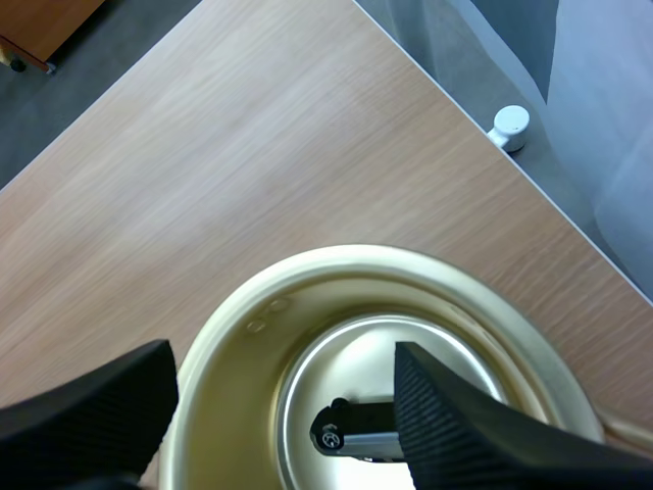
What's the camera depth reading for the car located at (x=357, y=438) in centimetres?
18.0 cm.
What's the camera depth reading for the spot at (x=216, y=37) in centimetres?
29.8 cm.
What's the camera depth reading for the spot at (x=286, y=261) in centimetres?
15.7 cm.
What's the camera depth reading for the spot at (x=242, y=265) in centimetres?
24.2 cm.
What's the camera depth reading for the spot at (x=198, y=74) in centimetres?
29.6 cm.
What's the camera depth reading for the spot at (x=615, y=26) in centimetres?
15.3 cm.
